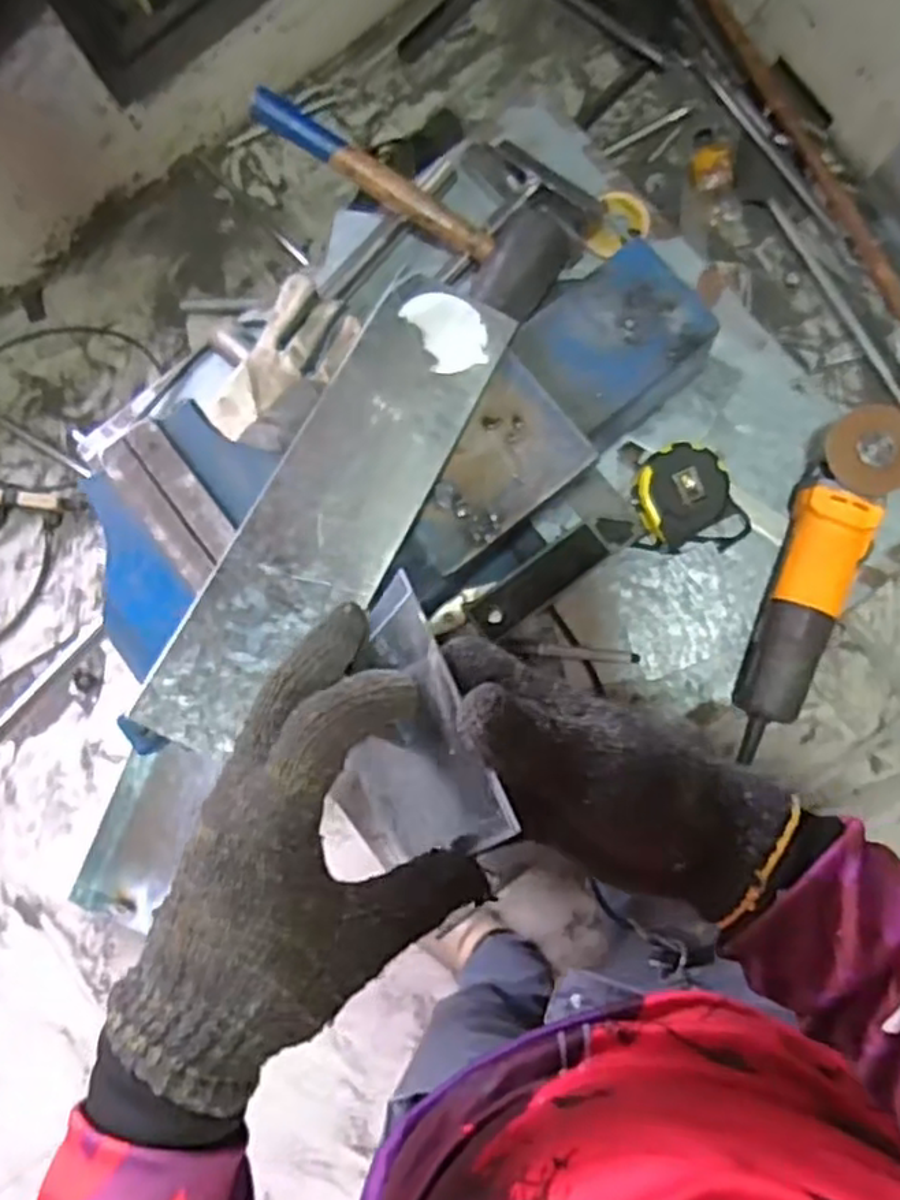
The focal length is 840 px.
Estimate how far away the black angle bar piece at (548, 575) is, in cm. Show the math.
Edges: (478, 628), (600, 538)
True size across the line of sight ~ 14.2 cm
Size in the image = sqrt((600 - 478)**2 + (628 - 538)**2) = 152 px
Distance = focal length * true size / size in the image = 840 * 14.2 / 152 = 78.5 cm
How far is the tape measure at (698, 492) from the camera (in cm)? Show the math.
Edges: (635, 510), (743, 510)
True size across the line of sight ~ 9.9 cm
Size in the image = 743 - 635 = 108 px
Distance = focal length * true size / size in the image = 840 * 9.9 / 108 = 77.0 cm
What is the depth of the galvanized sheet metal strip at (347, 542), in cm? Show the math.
Edges: (479, 306), (212, 752)
True size across the line of sight ~ 35.9 cm
Size in the image = sqrt((479 - 212)**2 + (752 - 306)**2) = 520 px
Distance = focal length * true size / size in the image = 840 * 35.9 / 520 = 58.0 cm
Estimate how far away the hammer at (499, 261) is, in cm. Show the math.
Edges: (250, 109), (562, 271)
True size across the line of sight ~ 32.8 cm
Size in the image = sqrt((562 - 250)**2 + (271 - 109)**2) = 352 px
Distance = focal length * true size / size in the image = 840 * 32.8 / 352 = 78.3 cm
